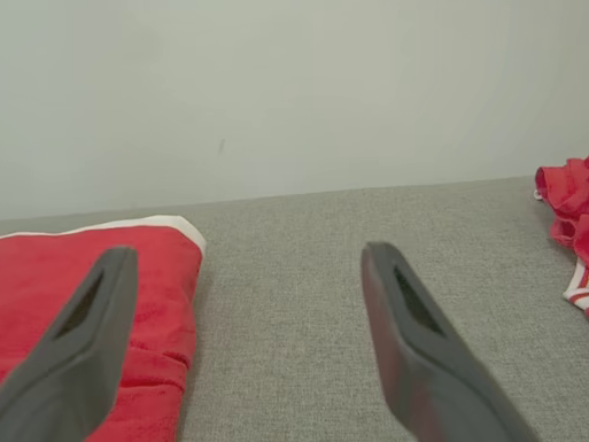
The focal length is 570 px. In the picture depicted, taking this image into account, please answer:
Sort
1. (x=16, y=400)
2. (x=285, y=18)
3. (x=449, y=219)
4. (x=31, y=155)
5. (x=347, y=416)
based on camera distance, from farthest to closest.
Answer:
(x=31, y=155) > (x=285, y=18) > (x=449, y=219) > (x=347, y=416) > (x=16, y=400)

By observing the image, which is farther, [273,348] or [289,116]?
[289,116]

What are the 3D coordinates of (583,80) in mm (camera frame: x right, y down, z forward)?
(295, -143, 591)

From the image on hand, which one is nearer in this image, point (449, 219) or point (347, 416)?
point (347, 416)

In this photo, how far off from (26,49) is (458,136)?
0.480 m

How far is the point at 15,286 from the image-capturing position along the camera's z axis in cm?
27.3

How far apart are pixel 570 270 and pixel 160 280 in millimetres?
235

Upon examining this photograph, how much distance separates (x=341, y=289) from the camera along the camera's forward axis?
13.06 inches

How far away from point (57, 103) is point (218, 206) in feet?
0.907

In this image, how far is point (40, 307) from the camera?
260 millimetres

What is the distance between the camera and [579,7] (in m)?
0.564

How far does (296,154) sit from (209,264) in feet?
0.960

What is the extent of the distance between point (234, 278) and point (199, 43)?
33.7cm

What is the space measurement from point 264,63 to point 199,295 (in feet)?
1.111

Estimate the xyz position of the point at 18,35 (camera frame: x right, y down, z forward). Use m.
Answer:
(-0.298, -0.202, 0.602)

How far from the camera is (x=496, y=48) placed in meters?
0.584

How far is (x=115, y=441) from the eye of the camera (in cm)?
21.3

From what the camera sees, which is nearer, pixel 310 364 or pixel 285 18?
pixel 310 364

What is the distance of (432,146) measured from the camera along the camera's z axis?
628mm

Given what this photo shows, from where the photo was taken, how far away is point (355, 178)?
648mm

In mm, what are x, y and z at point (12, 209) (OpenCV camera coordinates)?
(-354, -15, 688)

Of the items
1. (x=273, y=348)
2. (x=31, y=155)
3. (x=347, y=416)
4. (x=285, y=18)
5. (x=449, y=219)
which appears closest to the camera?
(x=347, y=416)

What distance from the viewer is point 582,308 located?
0.296m
